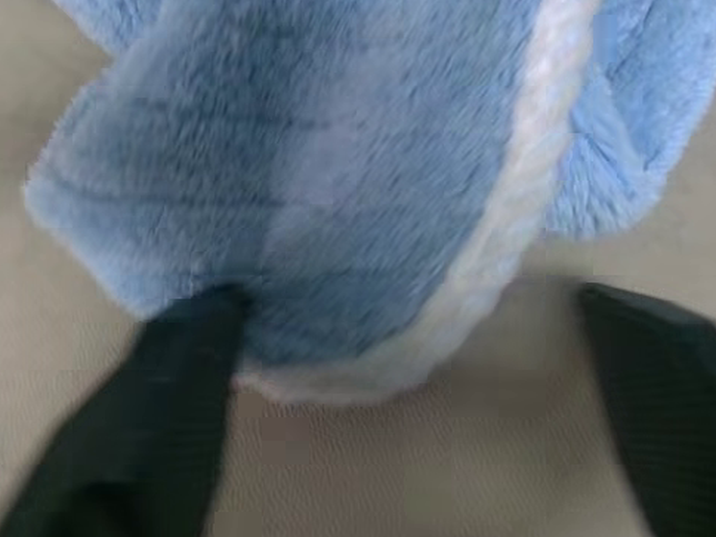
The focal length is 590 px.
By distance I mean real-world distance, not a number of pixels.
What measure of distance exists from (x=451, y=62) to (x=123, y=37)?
0.196ft

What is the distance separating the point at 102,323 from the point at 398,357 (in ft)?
0.19

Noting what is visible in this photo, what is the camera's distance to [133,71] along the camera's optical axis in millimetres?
82

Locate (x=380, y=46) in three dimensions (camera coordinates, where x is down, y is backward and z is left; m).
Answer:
(-0.031, -0.081, -0.003)

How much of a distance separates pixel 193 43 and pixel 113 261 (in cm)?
3.6

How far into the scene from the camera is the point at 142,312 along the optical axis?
0.324 feet

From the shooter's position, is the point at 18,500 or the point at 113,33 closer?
the point at 18,500

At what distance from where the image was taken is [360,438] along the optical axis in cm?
9.9

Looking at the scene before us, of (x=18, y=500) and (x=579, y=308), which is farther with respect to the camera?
(x=579, y=308)

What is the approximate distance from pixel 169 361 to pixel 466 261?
1.69 inches

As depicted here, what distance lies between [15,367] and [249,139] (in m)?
0.07

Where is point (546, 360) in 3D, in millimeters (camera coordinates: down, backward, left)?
(16, -101, -32)

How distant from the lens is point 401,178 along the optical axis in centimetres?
8.5

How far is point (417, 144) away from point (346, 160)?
0.01 m

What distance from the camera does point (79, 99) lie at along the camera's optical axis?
8.5 cm

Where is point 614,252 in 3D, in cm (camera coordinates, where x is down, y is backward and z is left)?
(-0.3, -10.2, -4.5)

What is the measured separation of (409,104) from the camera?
82 millimetres

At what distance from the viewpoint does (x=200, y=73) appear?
0.08m

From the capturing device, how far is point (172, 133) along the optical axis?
0.08 m

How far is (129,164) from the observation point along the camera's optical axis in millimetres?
85
